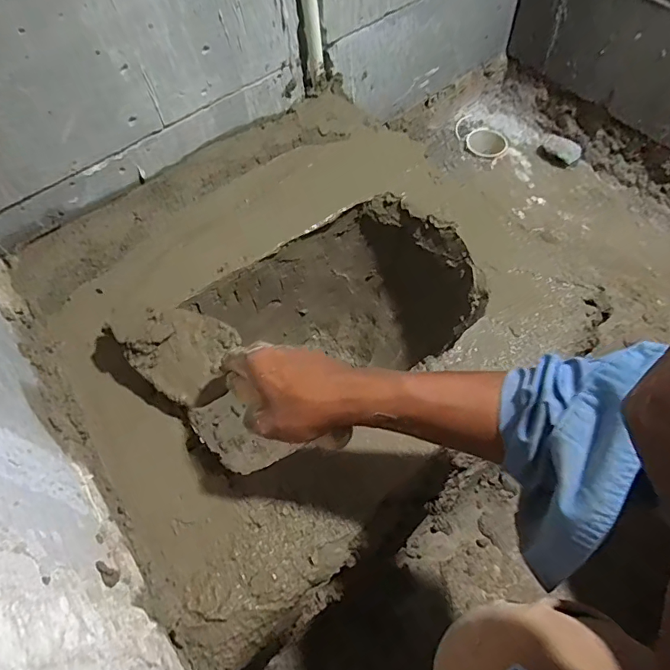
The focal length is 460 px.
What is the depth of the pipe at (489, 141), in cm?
103.2
